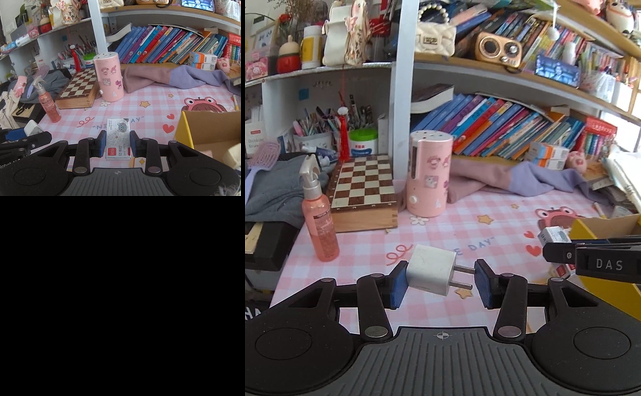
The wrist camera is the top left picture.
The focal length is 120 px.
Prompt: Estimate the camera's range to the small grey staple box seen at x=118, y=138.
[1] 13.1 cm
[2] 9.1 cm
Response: [1] 13.1 cm

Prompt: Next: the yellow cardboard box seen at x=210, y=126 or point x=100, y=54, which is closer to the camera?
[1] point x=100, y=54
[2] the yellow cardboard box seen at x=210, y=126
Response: [2] the yellow cardboard box seen at x=210, y=126

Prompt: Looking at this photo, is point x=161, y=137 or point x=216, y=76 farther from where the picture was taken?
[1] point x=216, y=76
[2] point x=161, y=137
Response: [1] point x=216, y=76

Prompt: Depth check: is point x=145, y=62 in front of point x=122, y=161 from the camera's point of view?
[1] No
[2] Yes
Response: [1] No

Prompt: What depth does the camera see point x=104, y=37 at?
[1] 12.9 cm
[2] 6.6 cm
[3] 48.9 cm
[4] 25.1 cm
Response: [3] 48.9 cm

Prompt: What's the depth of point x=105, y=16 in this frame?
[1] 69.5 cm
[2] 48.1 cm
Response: [2] 48.1 cm

